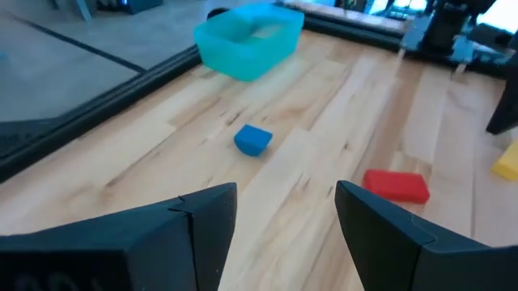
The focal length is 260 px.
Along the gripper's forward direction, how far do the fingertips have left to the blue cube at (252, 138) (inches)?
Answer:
Around 8.1 inches to go.
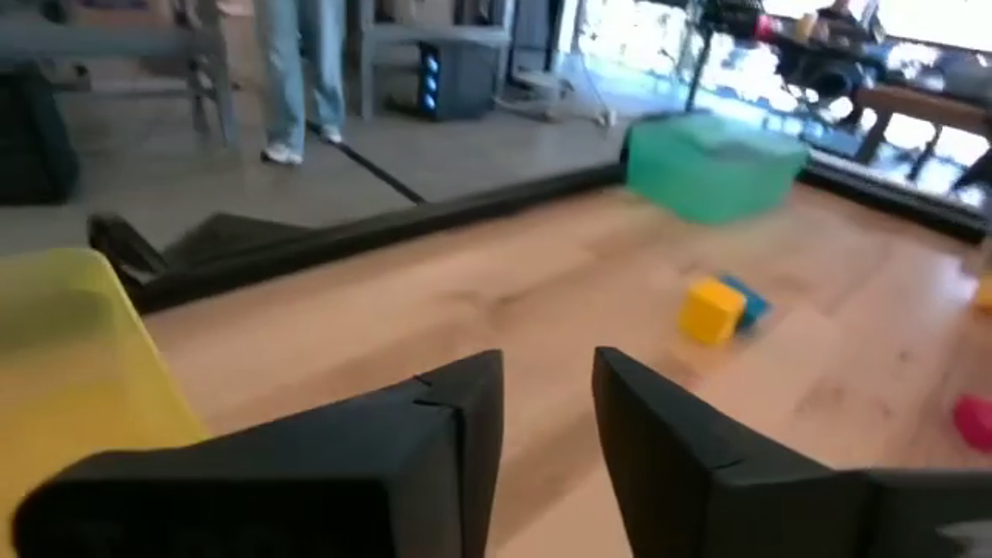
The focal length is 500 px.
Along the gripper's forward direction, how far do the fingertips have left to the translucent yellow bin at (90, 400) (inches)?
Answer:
Around 4.1 inches to go.
